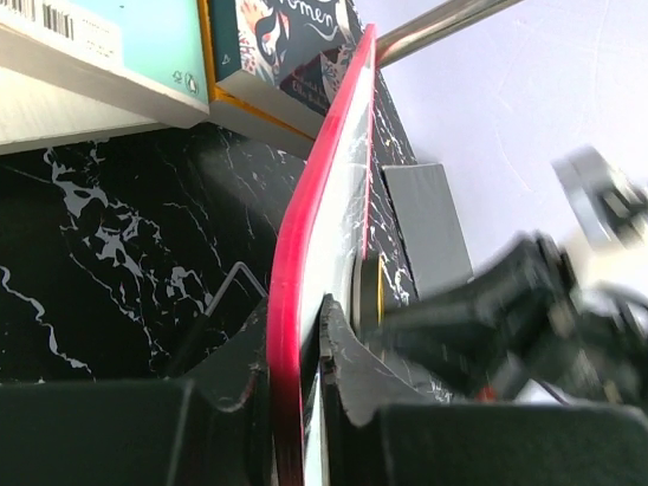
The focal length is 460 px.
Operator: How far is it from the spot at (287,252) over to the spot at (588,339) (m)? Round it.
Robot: Looks like 0.23 m.
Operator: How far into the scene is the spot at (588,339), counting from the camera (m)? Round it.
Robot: Close to 0.26 m.
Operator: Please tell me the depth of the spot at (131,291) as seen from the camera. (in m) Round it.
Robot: 0.28 m or so.
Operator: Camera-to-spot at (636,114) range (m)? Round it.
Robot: Estimated at 0.71 m.
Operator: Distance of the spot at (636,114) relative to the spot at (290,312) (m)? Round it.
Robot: Somewhere around 0.80 m.
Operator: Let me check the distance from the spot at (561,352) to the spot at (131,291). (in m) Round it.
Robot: Around 0.25 m, point to point.
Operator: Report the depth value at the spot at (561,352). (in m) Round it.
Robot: The spot at (561,352) sits about 0.26 m away.
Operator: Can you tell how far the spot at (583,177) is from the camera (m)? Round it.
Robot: It's about 0.24 m away.
